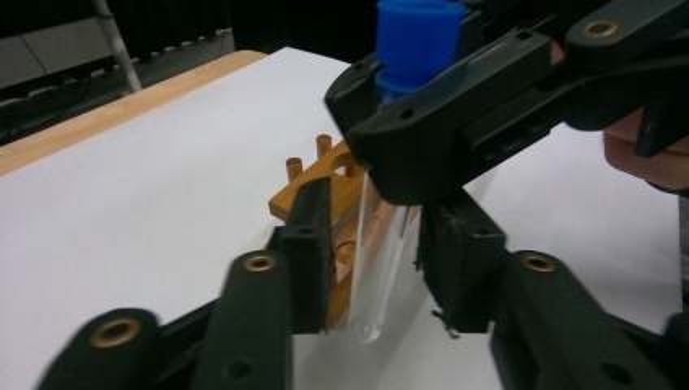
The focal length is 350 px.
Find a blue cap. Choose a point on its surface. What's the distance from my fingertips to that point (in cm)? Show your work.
Where the fingertips would meet: pixel (374, 219), depth ≈ 11.4 cm
Blue cap: pixel (420, 23), depth ≈ 6.9 cm
Forward = object depth − fingertip depth = 6.9 − 11.4 = -4.5 cm
Right of the fingertips ≈ 0.5 cm
Down from the fingertips ≈ -4.1 cm
Distance = √(forward² + right² + down²) = √((-4.5)² + 0.5² + (-4.1)²) = 6.1 cm
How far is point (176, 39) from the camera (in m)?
2.148
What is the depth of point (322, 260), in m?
0.078
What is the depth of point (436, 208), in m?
0.082
